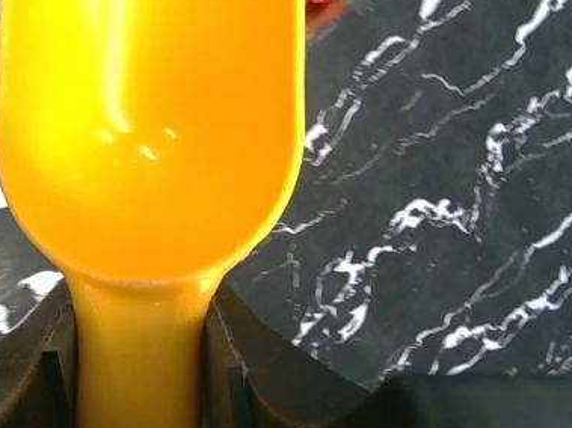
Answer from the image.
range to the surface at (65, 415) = 10.1 cm
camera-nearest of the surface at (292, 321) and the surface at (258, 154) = the surface at (258, 154)
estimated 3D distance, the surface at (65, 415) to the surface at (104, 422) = 0.8 cm
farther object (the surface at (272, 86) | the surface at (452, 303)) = the surface at (452, 303)
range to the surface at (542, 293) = 50.6 cm
